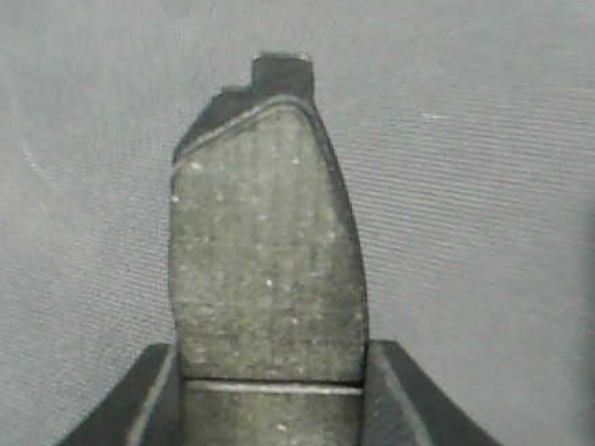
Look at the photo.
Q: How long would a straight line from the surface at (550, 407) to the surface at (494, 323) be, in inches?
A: 1.3in
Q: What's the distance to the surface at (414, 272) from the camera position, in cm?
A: 26.8cm
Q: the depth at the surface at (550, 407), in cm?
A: 24.2cm
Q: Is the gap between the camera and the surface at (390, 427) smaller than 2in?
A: no
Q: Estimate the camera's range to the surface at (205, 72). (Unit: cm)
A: 31.8cm
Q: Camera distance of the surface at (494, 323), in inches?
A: 10.0in
